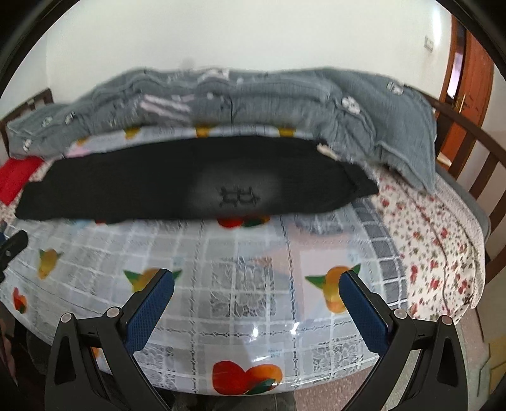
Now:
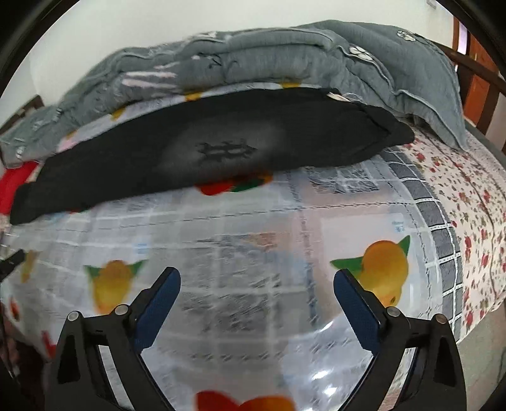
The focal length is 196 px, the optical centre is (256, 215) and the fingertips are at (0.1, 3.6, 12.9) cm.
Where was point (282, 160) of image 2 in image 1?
[277, 208]
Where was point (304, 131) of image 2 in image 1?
[294, 186]
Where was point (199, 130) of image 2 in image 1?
[217, 174]
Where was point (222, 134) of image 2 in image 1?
[235, 181]
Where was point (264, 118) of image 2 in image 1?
[265, 170]
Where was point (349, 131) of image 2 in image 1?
[327, 187]
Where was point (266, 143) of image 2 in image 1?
[266, 193]
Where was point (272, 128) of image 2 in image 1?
[271, 180]
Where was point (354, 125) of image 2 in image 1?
[333, 181]
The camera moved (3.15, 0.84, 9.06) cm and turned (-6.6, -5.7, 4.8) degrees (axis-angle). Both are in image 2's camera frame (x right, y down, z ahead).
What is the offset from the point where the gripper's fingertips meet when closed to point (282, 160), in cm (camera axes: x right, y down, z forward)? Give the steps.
Same point in image 1: (277, 208)
Lens distortion: too large to triangulate
Depth by eye ≈ 19.3 cm
Right of the camera ≈ 2.6 cm
Down from the camera ≈ -5.6 cm
From the fingertips = (right, down, depth) - fingertips = (2.6, -5.6, 19.3) - (0.1, 3.6, 12.9) = (2.5, -9.2, 6.4) cm
If I closed now, would that point be between the fingertips? no
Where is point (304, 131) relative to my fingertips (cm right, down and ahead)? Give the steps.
Same point in image 1: (294, 186)
Lens distortion: too large to triangulate
Depth by eye ≈ 21.3 cm
Right of the camera ≈ 5.7 cm
Down from the camera ≈ -10.0 cm
From the fingertips = (right, down, depth) - fingertips = (5.7, -10.0, 21.3) - (0.1, 3.6, 12.9) = (5.6, -13.6, 8.4) cm
If I closed now, would that point be between the fingertips? no
